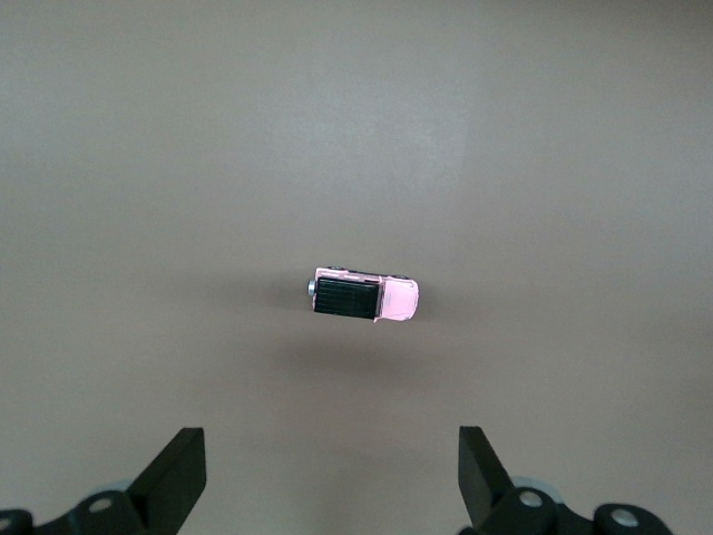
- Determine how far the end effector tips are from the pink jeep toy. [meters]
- 0.324 metres
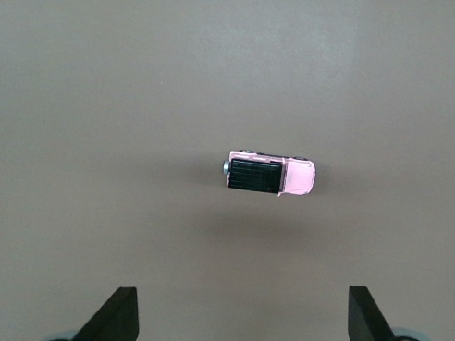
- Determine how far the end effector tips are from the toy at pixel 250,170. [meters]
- 0.323 metres
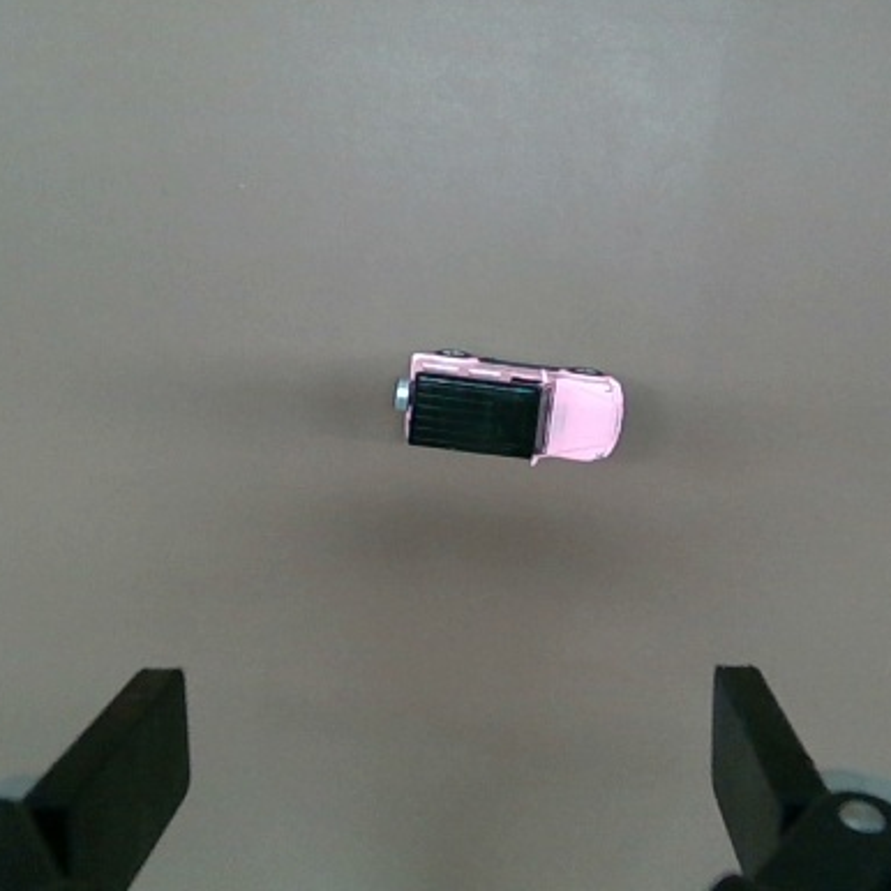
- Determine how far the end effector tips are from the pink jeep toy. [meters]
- 0.327 metres
